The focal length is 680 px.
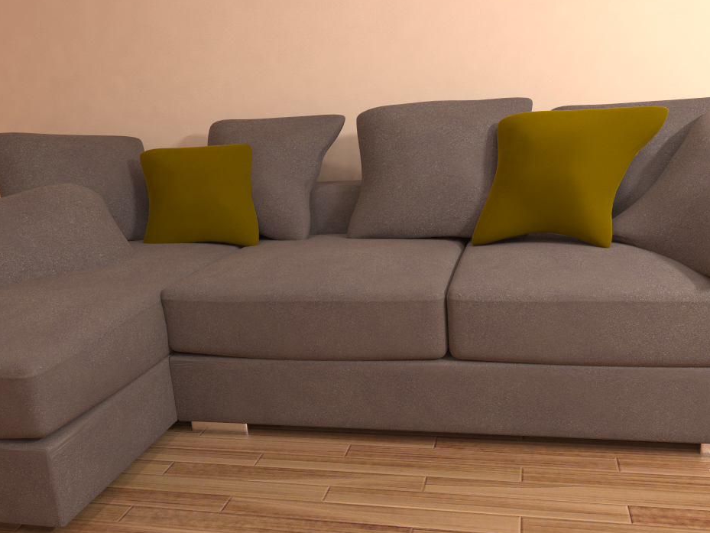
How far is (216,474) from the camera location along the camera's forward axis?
7.20 feet

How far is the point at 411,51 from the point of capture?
336 cm

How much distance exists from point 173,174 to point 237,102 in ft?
2.48

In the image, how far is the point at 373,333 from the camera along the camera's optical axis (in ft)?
7.20

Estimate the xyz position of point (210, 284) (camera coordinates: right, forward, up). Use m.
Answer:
(-0.50, 2.37, -0.06)

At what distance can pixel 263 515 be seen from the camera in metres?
1.96

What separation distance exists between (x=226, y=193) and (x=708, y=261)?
1.95 metres

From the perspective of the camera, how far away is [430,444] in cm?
227

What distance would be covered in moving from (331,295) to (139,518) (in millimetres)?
877

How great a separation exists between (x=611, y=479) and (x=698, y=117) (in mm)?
1378

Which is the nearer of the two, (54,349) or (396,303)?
(54,349)

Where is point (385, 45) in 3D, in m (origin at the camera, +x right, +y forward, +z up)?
(0.15, 3.38, 1.10)

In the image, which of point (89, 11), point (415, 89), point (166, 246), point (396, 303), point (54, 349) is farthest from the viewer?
point (89, 11)

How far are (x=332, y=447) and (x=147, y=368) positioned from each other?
682mm

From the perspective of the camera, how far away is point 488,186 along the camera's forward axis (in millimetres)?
2716

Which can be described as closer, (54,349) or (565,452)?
(54,349)

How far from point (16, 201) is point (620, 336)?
2.26 meters

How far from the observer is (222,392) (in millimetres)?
2402

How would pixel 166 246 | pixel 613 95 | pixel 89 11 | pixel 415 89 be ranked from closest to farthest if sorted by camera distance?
pixel 166 246
pixel 613 95
pixel 415 89
pixel 89 11

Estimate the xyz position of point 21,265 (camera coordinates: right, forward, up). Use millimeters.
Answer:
(-1218, 2489, 3)

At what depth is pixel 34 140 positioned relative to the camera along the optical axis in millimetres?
3144

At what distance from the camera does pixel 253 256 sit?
2.69m

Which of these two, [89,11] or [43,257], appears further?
[89,11]
